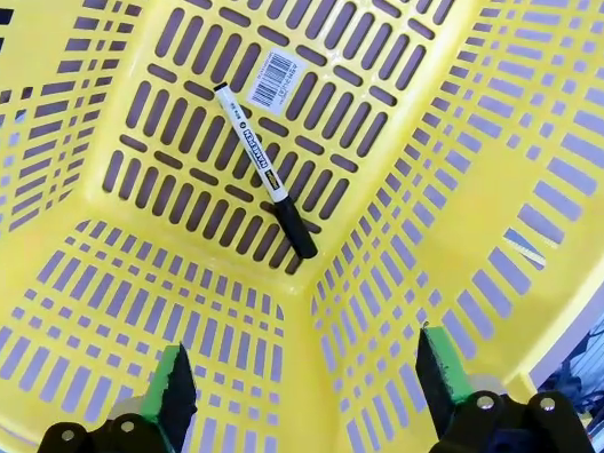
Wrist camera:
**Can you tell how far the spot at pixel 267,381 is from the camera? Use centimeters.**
It's roughly 24.4 centimeters from the lens.

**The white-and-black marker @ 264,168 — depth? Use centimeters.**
Roughly 27.1 centimeters from the viewpoint.

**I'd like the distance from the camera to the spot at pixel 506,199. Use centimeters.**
That's 17.2 centimeters.

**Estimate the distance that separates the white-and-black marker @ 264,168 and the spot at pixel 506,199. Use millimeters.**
I'd say 155 millimeters.

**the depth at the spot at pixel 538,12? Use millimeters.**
About 180 millimeters.

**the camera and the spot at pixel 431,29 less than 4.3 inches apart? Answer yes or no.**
no

